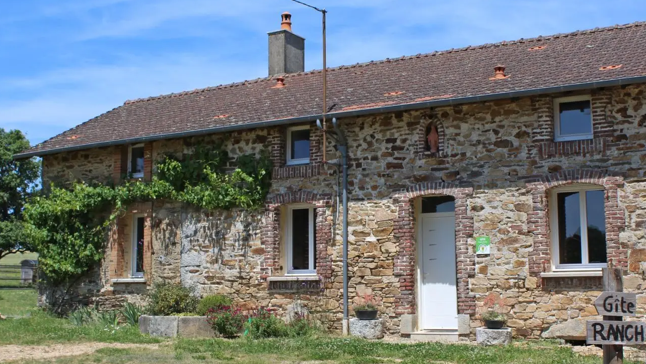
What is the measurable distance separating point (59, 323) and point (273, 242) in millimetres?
4841

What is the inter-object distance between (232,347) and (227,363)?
1580mm

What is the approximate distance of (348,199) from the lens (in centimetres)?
1504

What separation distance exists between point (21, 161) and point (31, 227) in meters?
22.6

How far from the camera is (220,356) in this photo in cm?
1167

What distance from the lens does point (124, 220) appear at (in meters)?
18.2

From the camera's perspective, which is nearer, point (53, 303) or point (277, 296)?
point (277, 296)

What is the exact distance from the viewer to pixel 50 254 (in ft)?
60.4

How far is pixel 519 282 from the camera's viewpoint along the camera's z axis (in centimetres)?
1336

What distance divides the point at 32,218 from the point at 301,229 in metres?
6.75

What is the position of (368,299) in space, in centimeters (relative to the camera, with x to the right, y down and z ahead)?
(82, 211, 1469)

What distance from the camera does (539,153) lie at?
13.3 m

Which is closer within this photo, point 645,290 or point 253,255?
point 645,290

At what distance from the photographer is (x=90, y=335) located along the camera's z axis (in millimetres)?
14636

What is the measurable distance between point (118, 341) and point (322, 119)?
5304 mm

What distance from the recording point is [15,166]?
131ft

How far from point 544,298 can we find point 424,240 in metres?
2.55

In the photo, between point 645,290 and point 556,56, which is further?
point 556,56

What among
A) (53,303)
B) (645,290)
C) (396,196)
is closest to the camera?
(645,290)

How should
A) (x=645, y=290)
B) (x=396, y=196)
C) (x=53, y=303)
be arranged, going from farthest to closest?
(x=53, y=303) → (x=396, y=196) → (x=645, y=290)

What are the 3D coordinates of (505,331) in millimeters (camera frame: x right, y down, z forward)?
(2902, 2369, 12974)

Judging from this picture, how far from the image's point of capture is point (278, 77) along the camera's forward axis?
19.0 m

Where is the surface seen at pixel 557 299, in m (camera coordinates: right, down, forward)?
(3.74, 1.87, 13.02)
